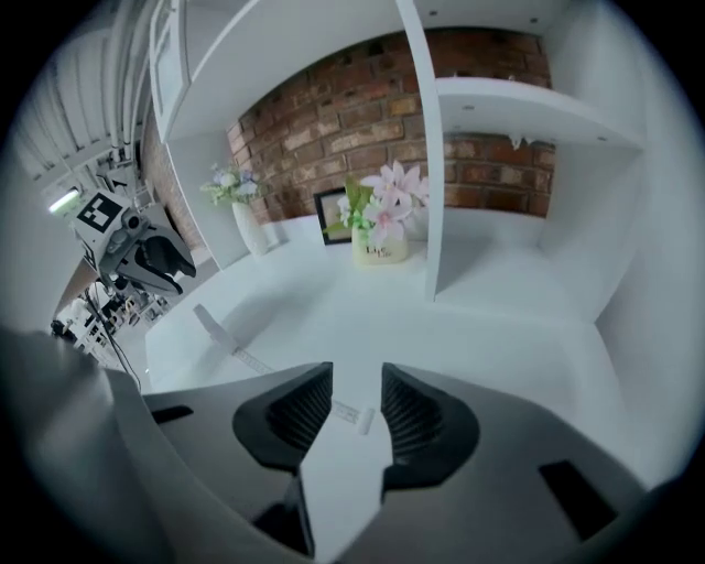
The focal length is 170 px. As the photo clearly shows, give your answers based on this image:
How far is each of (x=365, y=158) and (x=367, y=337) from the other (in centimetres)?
45.6

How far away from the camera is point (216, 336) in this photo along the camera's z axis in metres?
0.20

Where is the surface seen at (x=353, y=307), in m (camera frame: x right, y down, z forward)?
(-0.005, 0.038, 0.253)

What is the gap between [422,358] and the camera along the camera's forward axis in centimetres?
16.8

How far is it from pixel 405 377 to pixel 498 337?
167 mm

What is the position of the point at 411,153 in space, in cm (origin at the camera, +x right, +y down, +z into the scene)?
(13.7, -32.5, 34.4)

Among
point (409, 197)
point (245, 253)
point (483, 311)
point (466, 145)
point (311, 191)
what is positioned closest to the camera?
point (483, 311)

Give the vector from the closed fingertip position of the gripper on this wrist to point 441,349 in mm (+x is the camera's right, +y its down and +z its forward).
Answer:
(103, 23, 64)

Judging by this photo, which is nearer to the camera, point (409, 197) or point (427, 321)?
point (427, 321)

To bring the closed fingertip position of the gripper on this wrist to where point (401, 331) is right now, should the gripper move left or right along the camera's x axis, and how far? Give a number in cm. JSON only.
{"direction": "right", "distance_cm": 6.4}

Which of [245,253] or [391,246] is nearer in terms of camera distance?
[391,246]

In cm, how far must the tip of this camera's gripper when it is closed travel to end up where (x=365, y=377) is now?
7.7

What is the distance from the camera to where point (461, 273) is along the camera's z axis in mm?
248

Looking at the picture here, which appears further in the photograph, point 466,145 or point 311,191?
point 311,191

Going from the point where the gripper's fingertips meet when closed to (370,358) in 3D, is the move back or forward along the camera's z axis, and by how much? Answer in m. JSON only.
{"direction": "forward", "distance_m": 0.074}

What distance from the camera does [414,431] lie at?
0.06 metres

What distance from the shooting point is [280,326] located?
247 mm

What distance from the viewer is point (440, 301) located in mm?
223

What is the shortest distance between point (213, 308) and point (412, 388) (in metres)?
0.45

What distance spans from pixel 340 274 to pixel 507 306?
11.48 inches

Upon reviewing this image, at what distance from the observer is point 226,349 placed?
21.0 cm

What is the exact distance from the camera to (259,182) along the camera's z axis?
0.45 meters

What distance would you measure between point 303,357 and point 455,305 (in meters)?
0.22

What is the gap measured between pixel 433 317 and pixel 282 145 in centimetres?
67.5

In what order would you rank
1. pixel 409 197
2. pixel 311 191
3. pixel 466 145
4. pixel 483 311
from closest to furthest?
pixel 483 311
pixel 409 197
pixel 466 145
pixel 311 191

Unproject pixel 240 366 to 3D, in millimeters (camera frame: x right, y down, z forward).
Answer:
(-164, 118, 194)

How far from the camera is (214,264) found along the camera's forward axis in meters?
0.90
